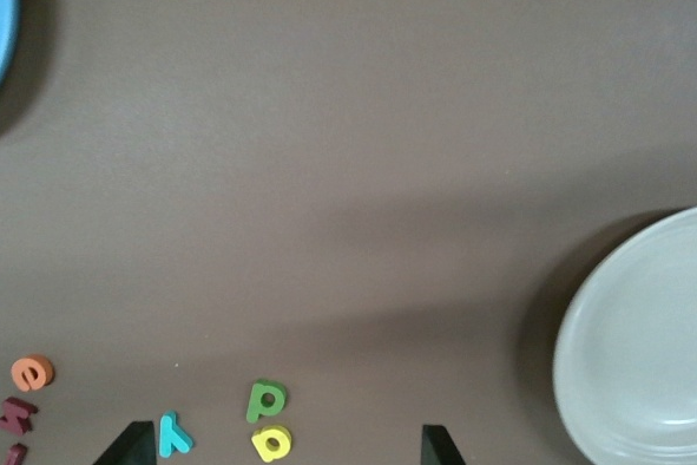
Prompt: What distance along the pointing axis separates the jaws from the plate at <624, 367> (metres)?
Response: Around 0.139 metres

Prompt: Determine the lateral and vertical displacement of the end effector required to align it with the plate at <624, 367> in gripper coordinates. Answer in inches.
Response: Right 8.5 inches, then down 0.9 inches

